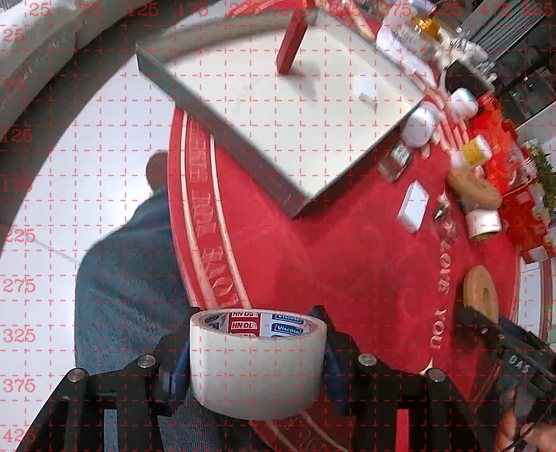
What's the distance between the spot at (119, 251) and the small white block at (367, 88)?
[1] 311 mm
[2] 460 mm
[1]
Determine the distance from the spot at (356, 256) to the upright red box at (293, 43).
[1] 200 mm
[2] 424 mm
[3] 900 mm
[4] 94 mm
[1]
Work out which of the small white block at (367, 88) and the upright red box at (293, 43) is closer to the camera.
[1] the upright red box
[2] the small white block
[1]
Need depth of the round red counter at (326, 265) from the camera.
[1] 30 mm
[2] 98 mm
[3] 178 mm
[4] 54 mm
[3]
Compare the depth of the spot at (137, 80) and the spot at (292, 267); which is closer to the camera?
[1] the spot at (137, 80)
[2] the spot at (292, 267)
[2]
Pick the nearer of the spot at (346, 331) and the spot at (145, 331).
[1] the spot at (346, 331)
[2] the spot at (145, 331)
[2]
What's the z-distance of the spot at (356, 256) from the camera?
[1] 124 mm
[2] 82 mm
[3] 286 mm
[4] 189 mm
[4]
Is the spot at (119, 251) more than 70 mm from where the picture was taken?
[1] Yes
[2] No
[1]
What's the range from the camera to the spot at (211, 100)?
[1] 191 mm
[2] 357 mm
[1]
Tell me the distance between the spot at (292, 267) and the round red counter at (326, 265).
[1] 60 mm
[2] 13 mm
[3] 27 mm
[3]
